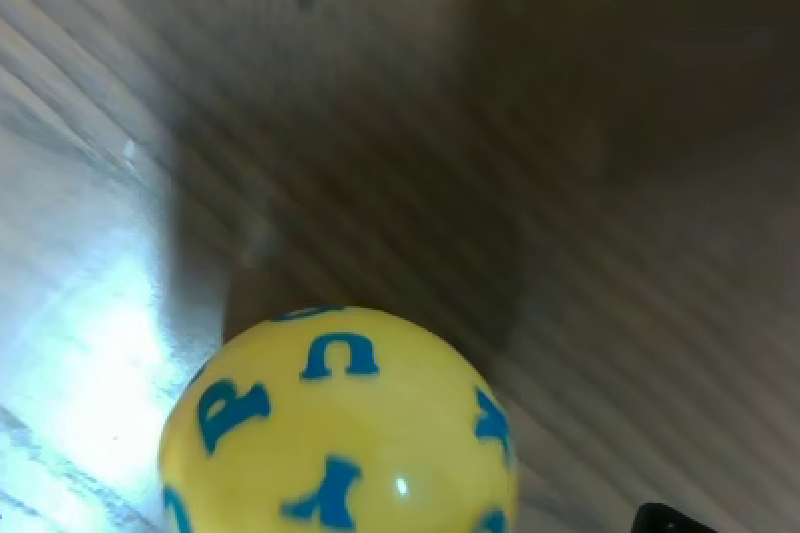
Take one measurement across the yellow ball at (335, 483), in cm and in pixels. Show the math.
True size ~ 5.9 cm
Opposite edges: (165, 483), (515, 483)
Apparent size = 515 - 165 = 350 px
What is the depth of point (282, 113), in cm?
14.0
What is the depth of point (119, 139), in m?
0.142
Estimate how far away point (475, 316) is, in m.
0.153
